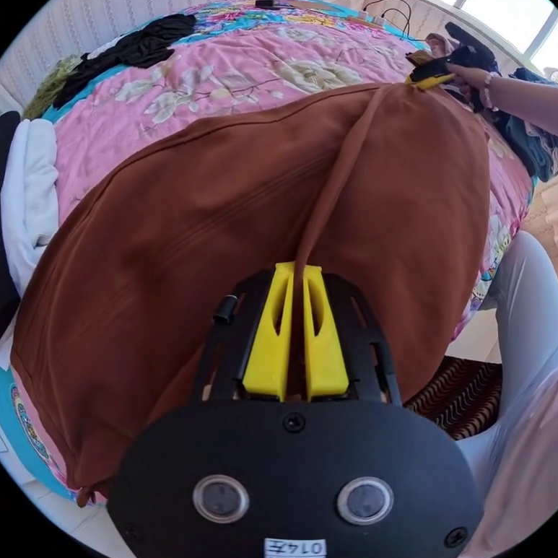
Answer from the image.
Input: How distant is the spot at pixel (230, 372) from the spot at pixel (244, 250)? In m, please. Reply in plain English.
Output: Roughly 0.124 m.
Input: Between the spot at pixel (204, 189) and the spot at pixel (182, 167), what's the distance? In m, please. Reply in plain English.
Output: 0.039 m
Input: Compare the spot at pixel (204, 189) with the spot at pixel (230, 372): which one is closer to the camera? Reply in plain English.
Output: That's the spot at pixel (230, 372).
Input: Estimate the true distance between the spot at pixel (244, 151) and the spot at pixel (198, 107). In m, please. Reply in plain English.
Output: Straight line: 0.175 m.
